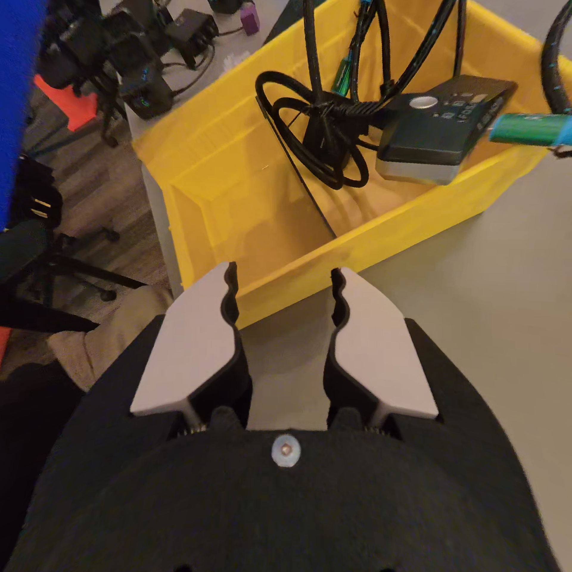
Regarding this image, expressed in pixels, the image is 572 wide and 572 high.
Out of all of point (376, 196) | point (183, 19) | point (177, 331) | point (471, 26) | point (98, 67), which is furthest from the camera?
point (98, 67)

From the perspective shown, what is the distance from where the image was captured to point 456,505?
43 millimetres

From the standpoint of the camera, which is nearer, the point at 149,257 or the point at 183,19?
the point at 183,19

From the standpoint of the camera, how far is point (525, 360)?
17.7 centimetres

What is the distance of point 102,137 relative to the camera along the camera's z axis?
5.868ft

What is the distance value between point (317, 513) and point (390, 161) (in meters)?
0.146

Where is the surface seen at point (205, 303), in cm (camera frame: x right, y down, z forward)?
(-3.2, 0.7, 9.5)

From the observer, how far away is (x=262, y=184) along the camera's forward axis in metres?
0.303

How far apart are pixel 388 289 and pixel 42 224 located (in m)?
0.432

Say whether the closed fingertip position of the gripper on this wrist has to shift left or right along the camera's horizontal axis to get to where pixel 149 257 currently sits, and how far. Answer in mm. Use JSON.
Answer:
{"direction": "left", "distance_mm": 770}

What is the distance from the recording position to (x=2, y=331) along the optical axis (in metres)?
1.461

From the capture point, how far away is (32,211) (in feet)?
3.274

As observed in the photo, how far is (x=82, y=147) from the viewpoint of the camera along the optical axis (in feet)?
6.564

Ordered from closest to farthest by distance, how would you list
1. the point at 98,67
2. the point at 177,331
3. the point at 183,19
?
the point at 177,331, the point at 183,19, the point at 98,67

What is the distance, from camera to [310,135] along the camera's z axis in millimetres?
239

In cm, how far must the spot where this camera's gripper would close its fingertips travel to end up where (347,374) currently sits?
8.4

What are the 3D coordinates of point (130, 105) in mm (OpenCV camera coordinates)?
(-287, -334, 443)

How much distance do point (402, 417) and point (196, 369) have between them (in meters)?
0.056

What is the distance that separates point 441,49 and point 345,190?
0.400ft

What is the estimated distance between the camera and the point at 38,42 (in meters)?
0.105

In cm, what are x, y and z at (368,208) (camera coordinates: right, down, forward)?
(8.4, -7.9, 24.4)

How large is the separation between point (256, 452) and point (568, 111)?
19.5cm

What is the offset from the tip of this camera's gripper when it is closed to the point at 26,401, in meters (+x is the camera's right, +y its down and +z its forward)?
(-0.272, 0.131, 0.108)

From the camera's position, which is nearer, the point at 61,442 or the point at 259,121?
the point at 61,442

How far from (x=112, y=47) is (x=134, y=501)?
63.6 centimetres

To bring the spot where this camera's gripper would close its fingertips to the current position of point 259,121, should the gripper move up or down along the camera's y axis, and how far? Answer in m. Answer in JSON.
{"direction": "up", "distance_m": 0.167}
